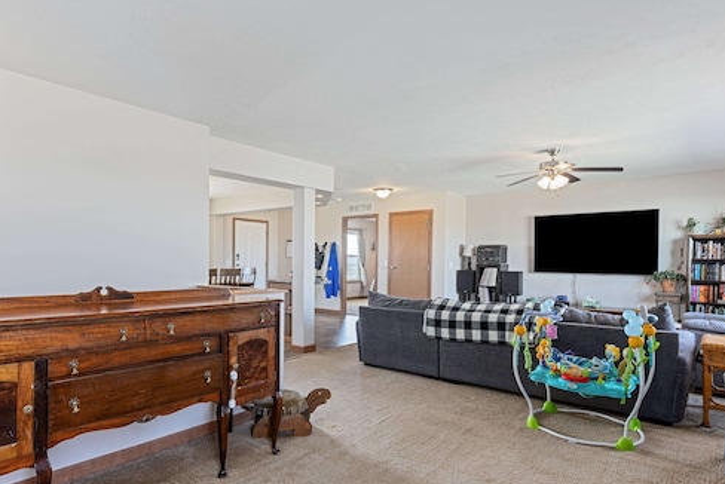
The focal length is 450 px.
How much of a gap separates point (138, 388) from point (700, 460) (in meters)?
3.18

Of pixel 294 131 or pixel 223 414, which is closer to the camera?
pixel 223 414

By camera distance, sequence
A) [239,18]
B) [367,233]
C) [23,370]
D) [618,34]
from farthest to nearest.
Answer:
[367,233]
[618,34]
[239,18]
[23,370]

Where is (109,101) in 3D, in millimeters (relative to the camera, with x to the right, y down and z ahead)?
(-1754, -968, 3001)

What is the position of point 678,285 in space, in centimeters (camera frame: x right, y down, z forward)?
(437, 63, 673)

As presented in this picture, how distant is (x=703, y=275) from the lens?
21.2 feet

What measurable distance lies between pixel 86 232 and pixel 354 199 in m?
6.37

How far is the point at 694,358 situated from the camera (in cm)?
386

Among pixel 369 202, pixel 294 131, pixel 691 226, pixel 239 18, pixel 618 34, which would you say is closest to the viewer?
pixel 239 18

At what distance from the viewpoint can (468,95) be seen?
11.0ft

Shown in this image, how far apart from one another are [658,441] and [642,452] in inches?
10.9

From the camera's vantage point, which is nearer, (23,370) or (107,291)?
(23,370)

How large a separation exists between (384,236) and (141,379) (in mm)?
7195

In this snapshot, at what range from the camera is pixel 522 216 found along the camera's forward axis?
26.9 feet

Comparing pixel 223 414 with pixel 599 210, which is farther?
pixel 599 210

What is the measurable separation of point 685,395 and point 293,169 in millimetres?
4059

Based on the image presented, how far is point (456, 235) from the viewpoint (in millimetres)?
8590

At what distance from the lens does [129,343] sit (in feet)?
6.46

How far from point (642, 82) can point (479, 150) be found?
6.41ft

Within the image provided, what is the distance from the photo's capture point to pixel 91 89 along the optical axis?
2.84 m

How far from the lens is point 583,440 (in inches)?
119

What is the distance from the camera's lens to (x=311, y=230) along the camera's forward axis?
5.56 m

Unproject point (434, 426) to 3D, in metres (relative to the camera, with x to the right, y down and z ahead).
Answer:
(0.50, 1.31, 3.17)
